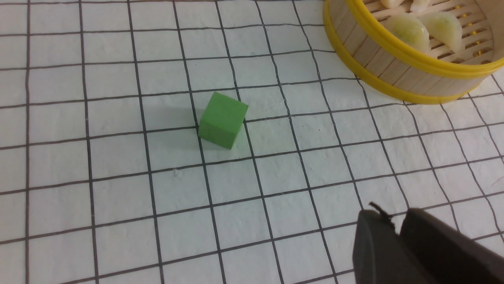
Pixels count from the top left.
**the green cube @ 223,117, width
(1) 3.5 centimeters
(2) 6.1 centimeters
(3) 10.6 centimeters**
1

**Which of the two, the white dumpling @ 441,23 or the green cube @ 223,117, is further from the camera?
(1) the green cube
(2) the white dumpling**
2

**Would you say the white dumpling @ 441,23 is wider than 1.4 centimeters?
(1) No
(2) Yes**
2

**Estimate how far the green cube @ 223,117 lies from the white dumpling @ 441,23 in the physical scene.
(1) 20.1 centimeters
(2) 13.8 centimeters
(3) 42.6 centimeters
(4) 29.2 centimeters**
4

